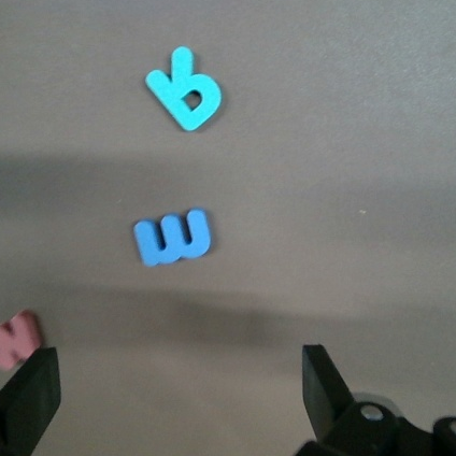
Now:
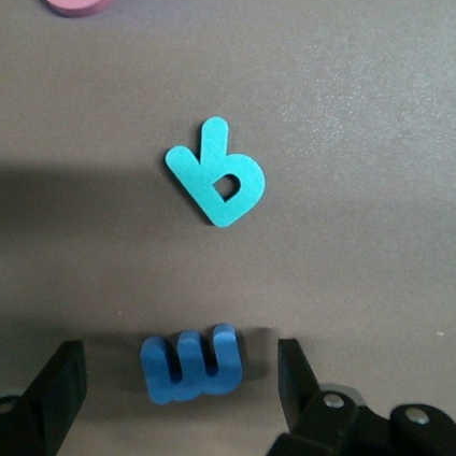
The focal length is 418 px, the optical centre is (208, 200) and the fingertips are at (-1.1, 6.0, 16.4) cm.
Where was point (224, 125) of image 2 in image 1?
[188, 53]
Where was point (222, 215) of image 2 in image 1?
[189, 121]
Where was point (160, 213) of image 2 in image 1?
[145, 121]
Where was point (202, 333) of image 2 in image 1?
[181, 214]
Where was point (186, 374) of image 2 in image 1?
[169, 244]
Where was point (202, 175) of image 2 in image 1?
[174, 92]
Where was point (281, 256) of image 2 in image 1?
[236, 153]
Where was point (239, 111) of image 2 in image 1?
[201, 42]
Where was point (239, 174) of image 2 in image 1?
[201, 90]
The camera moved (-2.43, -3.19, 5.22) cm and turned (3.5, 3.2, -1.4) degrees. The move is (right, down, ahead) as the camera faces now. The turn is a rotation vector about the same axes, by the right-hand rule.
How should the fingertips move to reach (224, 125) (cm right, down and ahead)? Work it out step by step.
In image 1: (188, 53)
Lens distortion: small
With the camera's turn undone = (188, 53) rotated by (-3.5, -3.2, 1.4) degrees = (168, 80)
Shift in x = 168 - 224 = -56 px
Pixels from centre = 168 - 208 = -40 px
Depth = (focal length × move right - pixels from centre × move ahead) / shift = (418 × (-2.43) - (-40) × 5.22) / (-56) = (-1015.74 - (-208.8)) / (-56) = -806.94 / (-56) = 14.4 cm
Right of the camera = (x - centre x) × depth / focal length = (224 - 208) × 14.4 / 418 = 0.6 cm
Down from the camera = (y - centre y) × depth / focal length = (125 - 200) × 14.4 / 418 = -2.6 cm
From the fingertips = (right, down, depth) - fingertips = (0.6, -2.6, 14.4) - (-1.1, 6.0, 16.4) = (1.7, -8.6, -2.0) cm
Between the fingers? no
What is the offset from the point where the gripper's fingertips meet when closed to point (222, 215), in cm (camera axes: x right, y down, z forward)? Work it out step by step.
In image 1: (189, 121)
Lens distortion: small
With the camera's turn undone = (189, 121) rotated by (-3.5, -3.2, 1.4) degrees = (167, 146)
Shift in y = 146 - 215 = -69 px
Pixels from centre = 146 - 200 = -54 px
Depth = (focal length × move down - pixels from centre × move ahead) / shift = (418 × (-3.19) - (-54) × 5.22) / (-69) = (-1333.42 - (-281.88)) / (-69) = -1051.54 / (-69) = 15.2 cm
Right of the camera = (x - centre x) × depth / focal length = (222 - 208) × 15.2 / 418 = 0.5 cm
Down from the camera = (y - centre y) × depth / focal length = (215 - 200) × 15.2 / 418 = 0.5 cm
From the fingertips = (right, down, depth) - fingertips = (0.5, 0.5, 15.2) - (-1.1, 6.0, 16.4) = (1.6, -5.5, -1.2) cm
Between the fingers? no
